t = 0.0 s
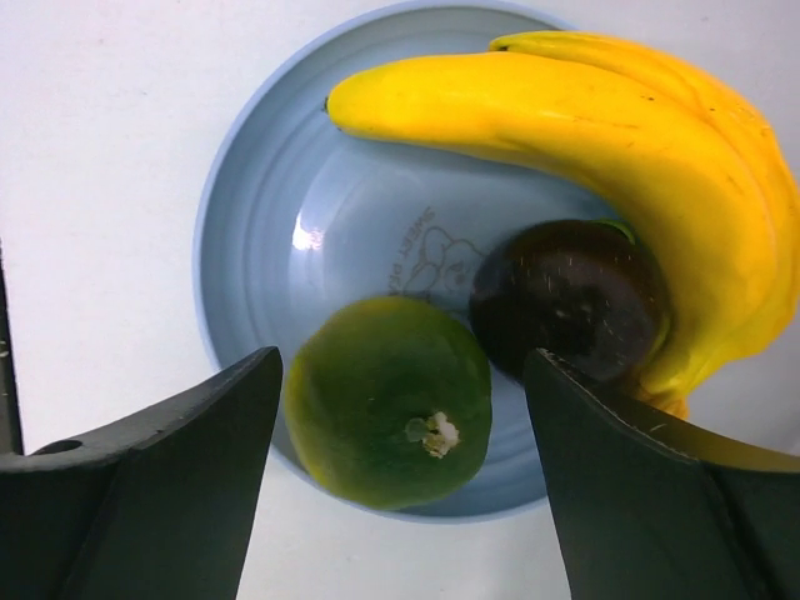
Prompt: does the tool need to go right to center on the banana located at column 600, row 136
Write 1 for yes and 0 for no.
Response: 1

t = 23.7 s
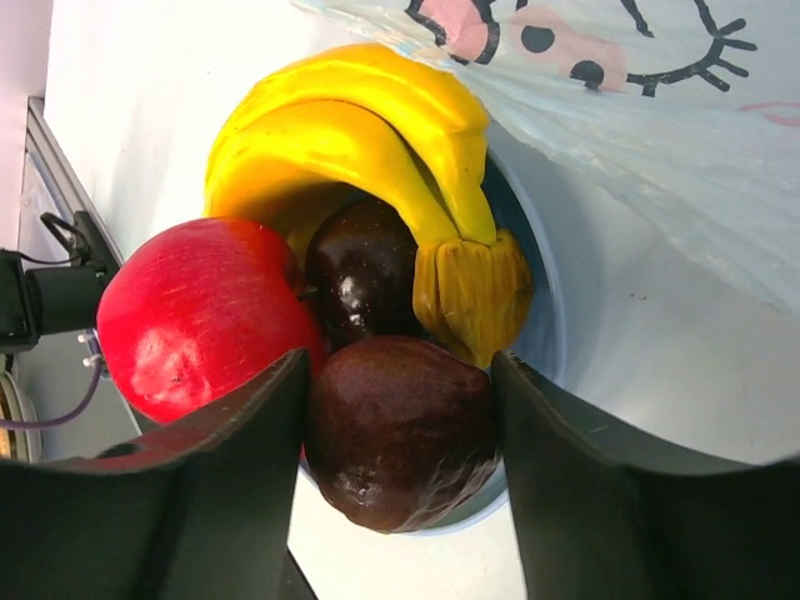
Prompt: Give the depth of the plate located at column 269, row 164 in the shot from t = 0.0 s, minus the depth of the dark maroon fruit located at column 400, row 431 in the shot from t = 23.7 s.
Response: 7 centimeters

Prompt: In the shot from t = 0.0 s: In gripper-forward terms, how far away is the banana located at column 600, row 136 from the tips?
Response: 4 centimeters

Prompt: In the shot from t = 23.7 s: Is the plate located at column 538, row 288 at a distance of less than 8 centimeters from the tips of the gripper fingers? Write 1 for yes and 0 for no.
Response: 1

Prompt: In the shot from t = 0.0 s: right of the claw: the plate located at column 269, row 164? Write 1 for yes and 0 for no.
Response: 0

